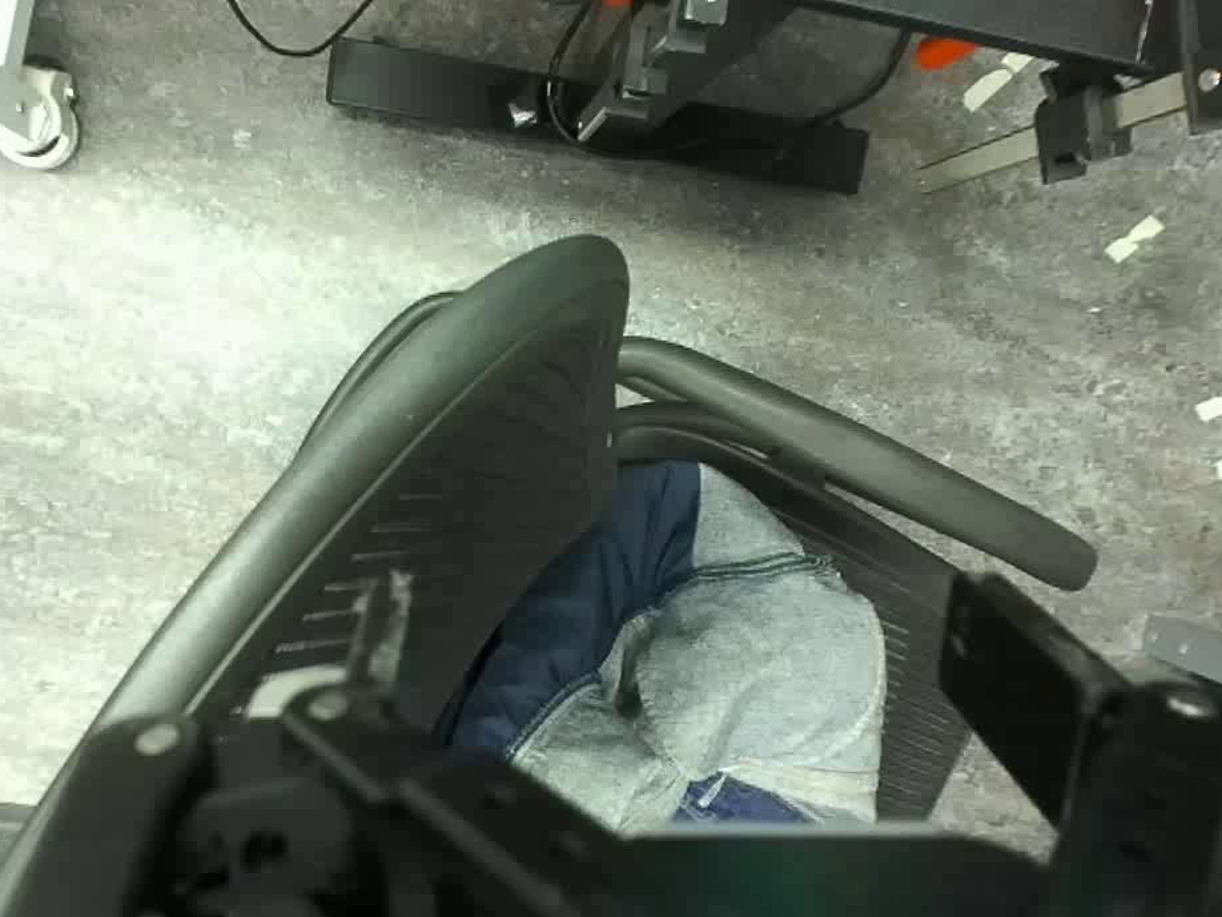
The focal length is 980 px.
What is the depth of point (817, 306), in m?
1.241
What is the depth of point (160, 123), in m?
1.177
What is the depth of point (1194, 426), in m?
1.300
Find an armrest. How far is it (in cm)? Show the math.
Pixel: (865, 463)
Edge pixels: (843, 488), (871, 430)
Span in the image = √((871 - 843)² + (488 - 430)²) = 64 px
Real span ≈ 3.6 cm
Distance from the camera = focal length × real span / span in the image = 980 × 3.6 / 64 = 55.1 cm
